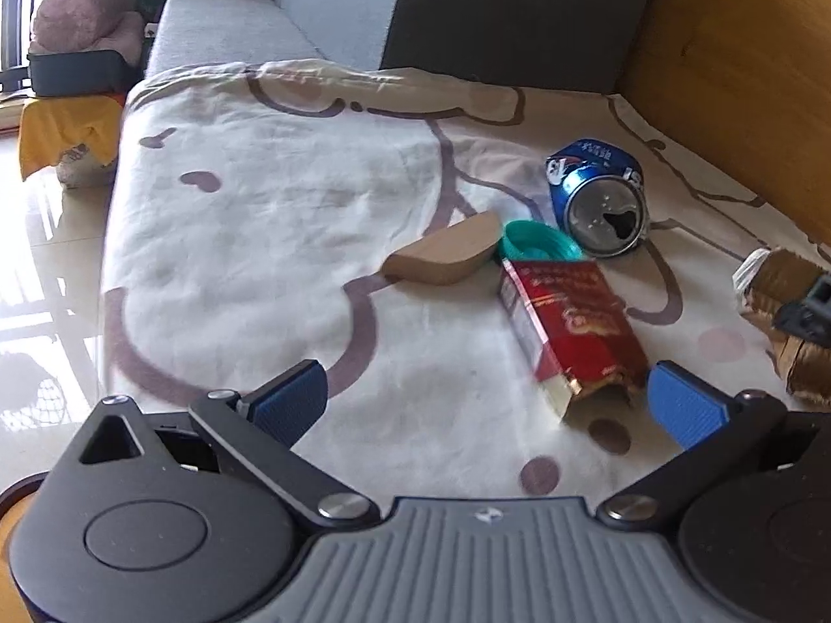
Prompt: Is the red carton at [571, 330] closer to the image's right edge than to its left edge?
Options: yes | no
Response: yes

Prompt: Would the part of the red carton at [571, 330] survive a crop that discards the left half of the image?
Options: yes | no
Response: yes

